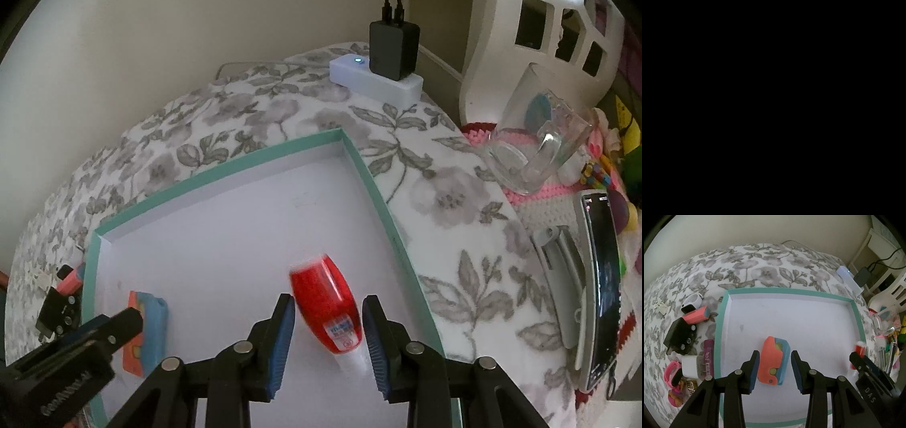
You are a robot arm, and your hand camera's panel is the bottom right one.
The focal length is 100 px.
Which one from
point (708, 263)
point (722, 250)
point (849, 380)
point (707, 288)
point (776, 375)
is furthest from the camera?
point (722, 250)

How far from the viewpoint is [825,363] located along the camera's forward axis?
163 millimetres

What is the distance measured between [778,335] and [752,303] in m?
0.081

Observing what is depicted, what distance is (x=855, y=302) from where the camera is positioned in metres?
0.233

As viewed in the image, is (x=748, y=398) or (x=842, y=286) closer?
(x=748, y=398)

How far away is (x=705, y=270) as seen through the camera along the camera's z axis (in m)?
0.222

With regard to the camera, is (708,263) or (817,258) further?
(817,258)

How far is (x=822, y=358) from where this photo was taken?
16.7cm

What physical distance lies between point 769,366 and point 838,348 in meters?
0.147

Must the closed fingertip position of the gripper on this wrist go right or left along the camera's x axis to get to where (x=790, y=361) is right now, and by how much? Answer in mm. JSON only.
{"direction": "right", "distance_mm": 26}

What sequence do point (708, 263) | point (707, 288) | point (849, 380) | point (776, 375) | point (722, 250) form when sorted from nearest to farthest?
1. point (776, 375)
2. point (849, 380)
3. point (707, 288)
4. point (708, 263)
5. point (722, 250)

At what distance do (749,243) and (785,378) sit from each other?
45.8 centimetres

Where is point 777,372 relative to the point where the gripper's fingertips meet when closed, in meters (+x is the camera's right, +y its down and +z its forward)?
(0.004, 0.029, 0.004)

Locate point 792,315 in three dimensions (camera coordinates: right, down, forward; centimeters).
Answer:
(3.4, -2.2, 18.8)

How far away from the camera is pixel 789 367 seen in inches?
6.20

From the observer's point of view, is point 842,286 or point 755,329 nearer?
point 755,329

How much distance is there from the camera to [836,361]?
166mm

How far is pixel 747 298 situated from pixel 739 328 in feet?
0.206

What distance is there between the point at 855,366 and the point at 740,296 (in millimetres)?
241

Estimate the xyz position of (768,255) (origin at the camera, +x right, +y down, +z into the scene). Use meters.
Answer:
(-0.020, -0.224, 0.256)

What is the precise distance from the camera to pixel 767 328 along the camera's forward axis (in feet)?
0.577

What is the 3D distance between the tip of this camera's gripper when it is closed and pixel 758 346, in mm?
44

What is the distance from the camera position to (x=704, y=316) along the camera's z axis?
0.494ft

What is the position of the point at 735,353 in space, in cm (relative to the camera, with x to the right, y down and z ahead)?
(-6.6, 4.4, 15.7)

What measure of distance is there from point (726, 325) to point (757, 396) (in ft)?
0.440

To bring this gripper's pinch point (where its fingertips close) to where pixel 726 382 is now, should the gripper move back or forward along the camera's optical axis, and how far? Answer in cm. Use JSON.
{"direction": "back", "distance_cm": 7.0}

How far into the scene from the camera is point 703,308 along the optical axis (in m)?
0.153
